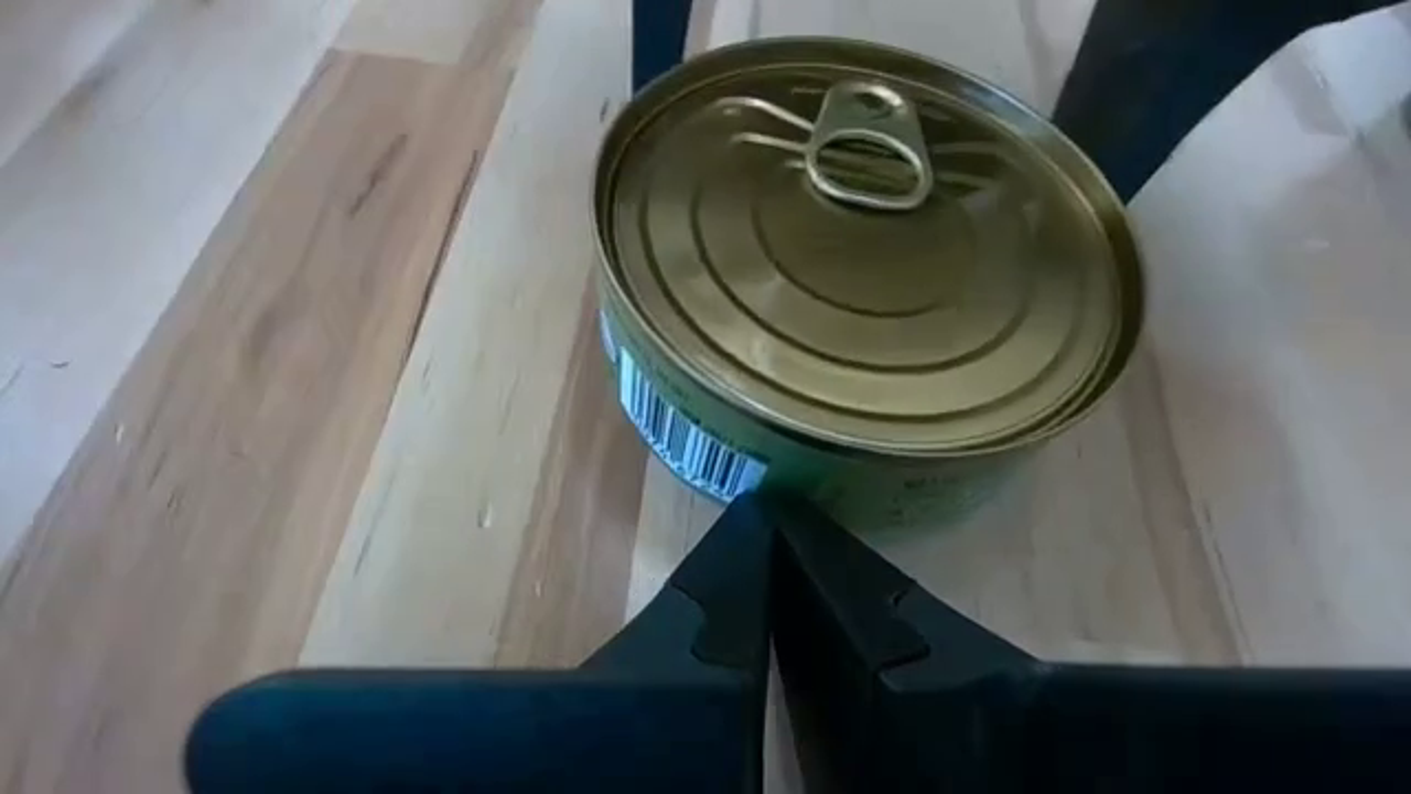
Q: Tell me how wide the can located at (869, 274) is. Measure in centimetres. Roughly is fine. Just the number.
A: 8
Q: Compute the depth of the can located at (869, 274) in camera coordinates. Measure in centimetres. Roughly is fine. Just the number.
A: 10
